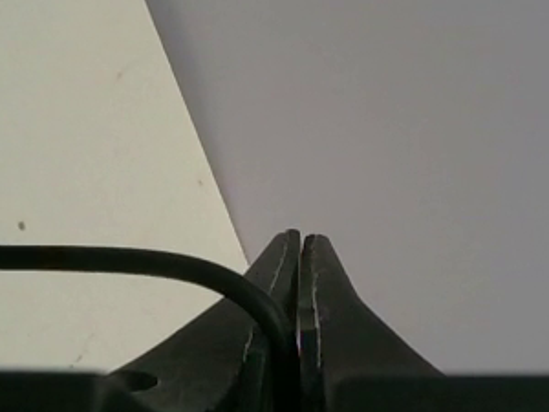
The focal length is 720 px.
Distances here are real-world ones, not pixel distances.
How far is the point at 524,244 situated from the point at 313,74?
0.235m

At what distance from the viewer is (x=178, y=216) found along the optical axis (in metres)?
0.665

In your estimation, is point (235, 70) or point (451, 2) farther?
point (235, 70)

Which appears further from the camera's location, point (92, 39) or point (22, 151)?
point (92, 39)

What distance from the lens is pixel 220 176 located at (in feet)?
2.370

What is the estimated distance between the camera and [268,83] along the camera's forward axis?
64.7 cm

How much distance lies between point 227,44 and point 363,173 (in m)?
0.169

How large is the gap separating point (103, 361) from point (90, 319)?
1.41 inches

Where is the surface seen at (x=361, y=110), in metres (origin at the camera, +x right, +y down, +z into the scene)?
(0.076, -0.083, 0.618)

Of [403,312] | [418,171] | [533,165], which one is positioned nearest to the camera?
[533,165]

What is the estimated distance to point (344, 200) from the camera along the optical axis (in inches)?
26.42

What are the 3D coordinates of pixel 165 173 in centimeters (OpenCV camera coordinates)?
(-9.7, -3.0, 65.5)

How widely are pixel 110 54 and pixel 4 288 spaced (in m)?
0.214

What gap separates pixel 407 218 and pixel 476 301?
10.2cm

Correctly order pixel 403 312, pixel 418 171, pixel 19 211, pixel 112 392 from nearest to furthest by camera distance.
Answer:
pixel 112 392
pixel 19 211
pixel 418 171
pixel 403 312

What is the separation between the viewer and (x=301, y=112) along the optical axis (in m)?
0.646

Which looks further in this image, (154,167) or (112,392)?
(154,167)

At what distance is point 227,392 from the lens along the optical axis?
0.071 m

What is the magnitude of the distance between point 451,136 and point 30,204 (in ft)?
1.096

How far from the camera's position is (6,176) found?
1.698 feet

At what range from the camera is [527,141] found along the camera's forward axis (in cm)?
56.3

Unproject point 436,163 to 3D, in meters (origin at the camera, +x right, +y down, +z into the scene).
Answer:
(0.140, -0.036, 0.610)

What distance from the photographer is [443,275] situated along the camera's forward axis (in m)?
0.662
